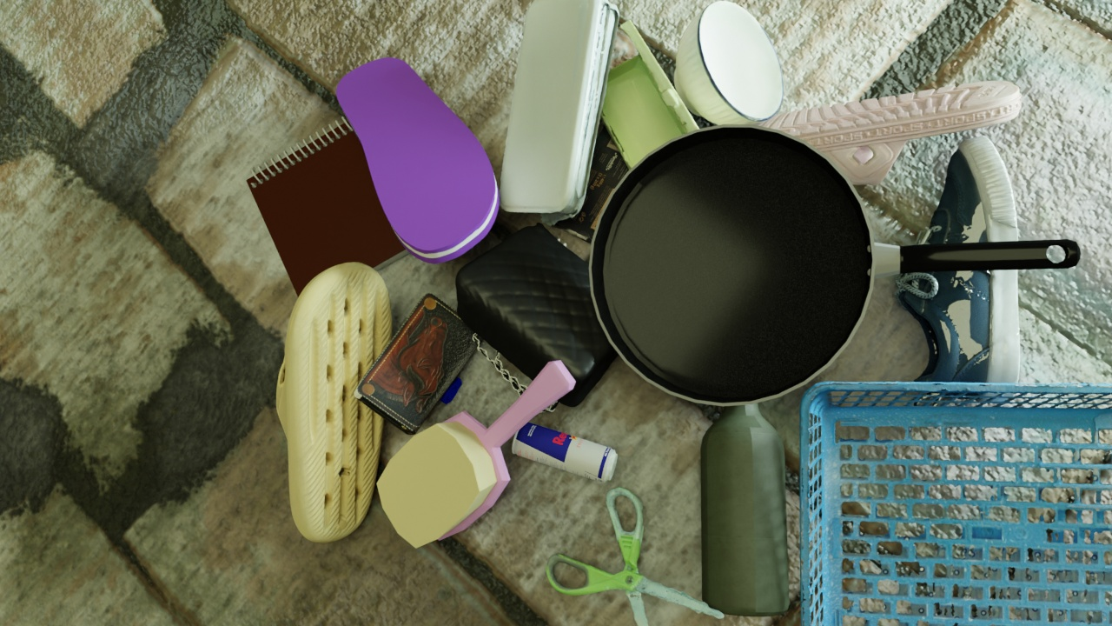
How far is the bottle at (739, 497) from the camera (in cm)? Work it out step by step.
Edges: (740, 404), (746, 616)
Actual span across the view ≈ 18.1 cm
Span in pixels = sqrt((746 - 740)^2 + (616 - 404)^2) = 212 px
Focal length ≈ 800 px
Distance from the camera = focal length * actual span / span in pixels = 800 * 18.1 / 212 = 68.3 cm
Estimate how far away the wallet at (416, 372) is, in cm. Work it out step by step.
Edges: (454, 312), (379, 414)
Actual span across the view ≈ 12.0 cm
Span in pixels = sqrt((454 - 379)^2 + (414 - 312)^2) = 127 px
Distance from the camera = focal length * actual span / span in pixels = 800 * 12.0 / 127 = 75.6 cm
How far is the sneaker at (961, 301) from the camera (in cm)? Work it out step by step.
Edges: (961, 142), (965, 382)
Actual span across the view ≈ 20.5 cm
Span in pixels = sqrt((965 - 961)^2 + (382 - 142)^2) = 240 px
Distance from the camera = focal length * actual span / span in pixels = 800 * 20.5 / 240 = 68.3 cm
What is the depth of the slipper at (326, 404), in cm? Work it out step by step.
Edges: (342, 263), (317, 542)
Actual span across the view ≈ 26.2 cm
Span in pixels = sqrt((342 - 317)^2 + (542 - 263)^2) = 280 px
Distance from the camera = focal length * actual span / span in pixels = 800 * 26.2 / 280 = 74.9 cm
